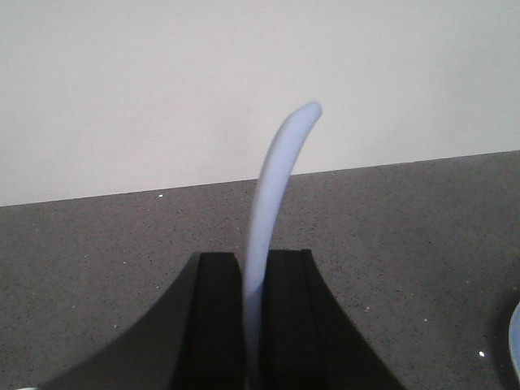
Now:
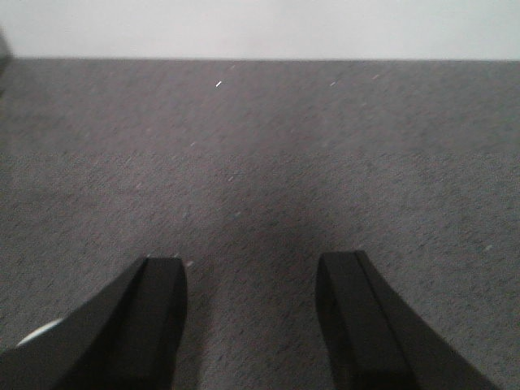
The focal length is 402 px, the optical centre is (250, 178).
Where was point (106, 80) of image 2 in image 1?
[46, 220]
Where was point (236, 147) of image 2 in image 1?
[165, 259]
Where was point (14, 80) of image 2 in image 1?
out of view
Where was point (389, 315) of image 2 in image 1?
on the gripper
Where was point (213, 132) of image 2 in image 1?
[144, 250]
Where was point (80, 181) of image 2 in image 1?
[19, 310]
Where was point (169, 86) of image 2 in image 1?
[105, 218]
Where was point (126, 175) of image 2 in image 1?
[63, 299]
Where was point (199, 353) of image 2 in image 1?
out of view
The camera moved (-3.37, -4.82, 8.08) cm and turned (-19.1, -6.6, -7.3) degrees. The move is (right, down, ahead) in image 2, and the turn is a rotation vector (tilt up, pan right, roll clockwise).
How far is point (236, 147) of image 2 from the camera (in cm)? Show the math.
In image 1: (165, 259)
Lens distortion: small
With the camera's turn undone = (165, 259) rotated by (19.1, 6.6, 7.3) degrees = (212, 115)
Parallax in y = 115 − 147 = -32 px
Pixels from centre = 115 − 178 = -63 px
Depth = (focal length × move down − pixels from centre × move ahead) / parallax = (402 × (-4.82) − (-63) × 8.08) / (-32) = (-1937.64 − (-509.04)) / (-32) = -1428.6 / (-32) = 44.6 cm
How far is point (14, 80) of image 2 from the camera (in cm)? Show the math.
In image 1: out of view, so can't triangulate
Depth ≈ 54.5 cm
